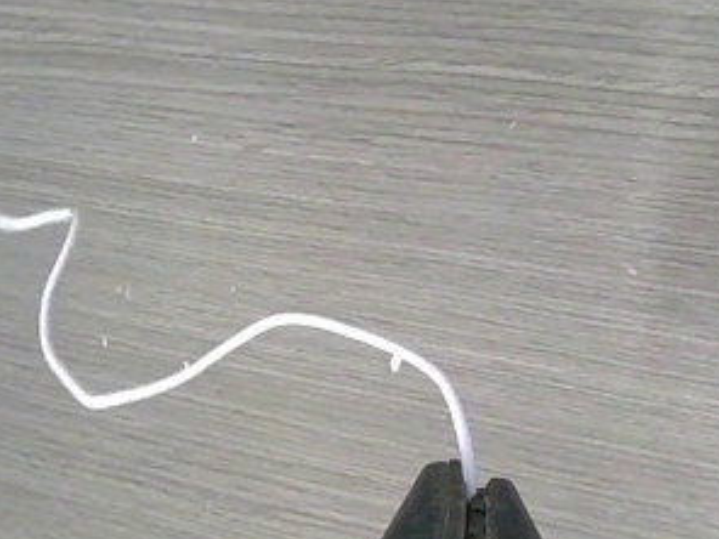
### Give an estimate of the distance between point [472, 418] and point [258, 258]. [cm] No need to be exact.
Estimated: 9 cm.

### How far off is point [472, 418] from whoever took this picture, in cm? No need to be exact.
About 30 cm.

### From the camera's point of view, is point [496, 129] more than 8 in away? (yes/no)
Yes.

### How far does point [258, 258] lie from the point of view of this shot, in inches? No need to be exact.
Close to 13 in.

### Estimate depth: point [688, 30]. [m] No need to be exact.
It's 0.25 m away.

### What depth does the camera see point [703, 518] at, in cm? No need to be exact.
Its depth is about 27 cm.

